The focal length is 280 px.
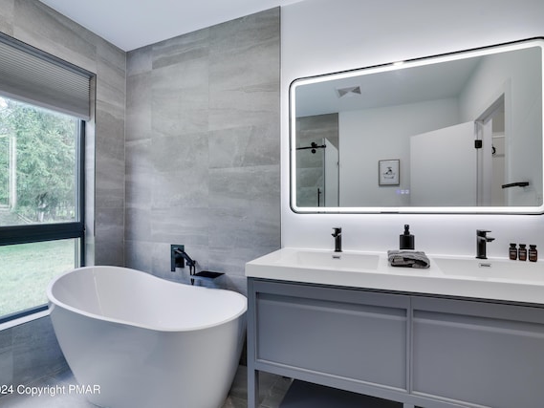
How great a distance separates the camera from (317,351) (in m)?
1.24

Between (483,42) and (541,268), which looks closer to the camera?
(541,268)

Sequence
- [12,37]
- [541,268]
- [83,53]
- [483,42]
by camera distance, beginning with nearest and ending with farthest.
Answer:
[541,268]
[483,42]
[12,37]
[83,53]

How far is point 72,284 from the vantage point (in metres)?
1.98

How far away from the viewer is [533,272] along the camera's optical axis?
4.03 ft

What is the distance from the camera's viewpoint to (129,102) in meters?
2.57

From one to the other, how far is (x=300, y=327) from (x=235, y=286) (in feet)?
2.94

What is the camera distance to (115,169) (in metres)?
2.50

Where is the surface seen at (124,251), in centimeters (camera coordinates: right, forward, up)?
(-133, 257, -44)

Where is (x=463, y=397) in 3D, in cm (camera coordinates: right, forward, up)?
(73, 102, -74)

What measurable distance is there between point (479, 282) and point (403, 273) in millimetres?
256

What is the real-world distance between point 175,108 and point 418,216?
202cm

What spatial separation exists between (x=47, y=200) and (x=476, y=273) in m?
2.83

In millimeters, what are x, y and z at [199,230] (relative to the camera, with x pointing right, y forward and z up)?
(-570, 2210, -212)

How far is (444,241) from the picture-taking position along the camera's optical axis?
4.92 feet

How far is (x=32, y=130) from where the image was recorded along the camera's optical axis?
206 cm

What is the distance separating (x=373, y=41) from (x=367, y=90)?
0.96 ft

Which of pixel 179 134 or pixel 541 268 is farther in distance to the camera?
pixel 179 134

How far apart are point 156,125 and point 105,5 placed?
33.7 inches

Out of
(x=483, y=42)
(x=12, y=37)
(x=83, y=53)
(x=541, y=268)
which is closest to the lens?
(x=541, y=268)

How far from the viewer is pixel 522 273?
125cm

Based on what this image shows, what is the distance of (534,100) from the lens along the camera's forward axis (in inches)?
53.0
